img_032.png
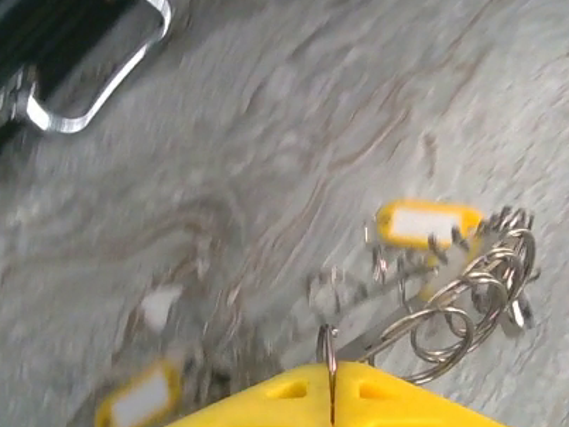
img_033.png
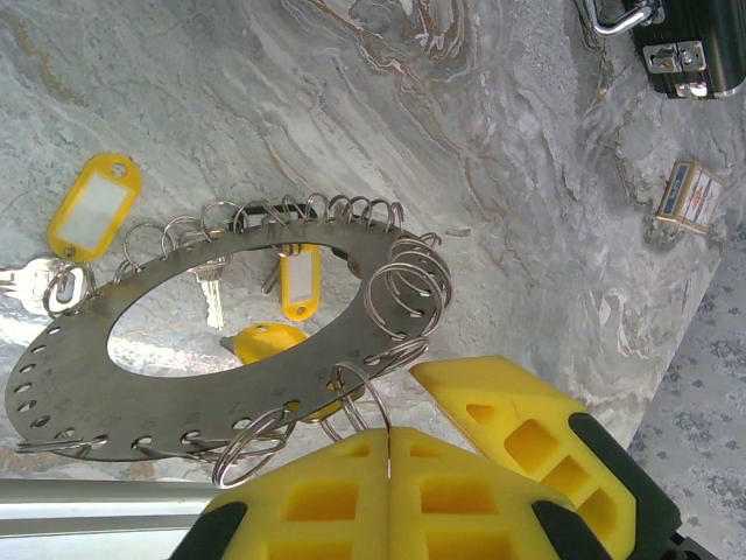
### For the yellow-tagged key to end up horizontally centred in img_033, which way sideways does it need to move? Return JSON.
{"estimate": "right"}

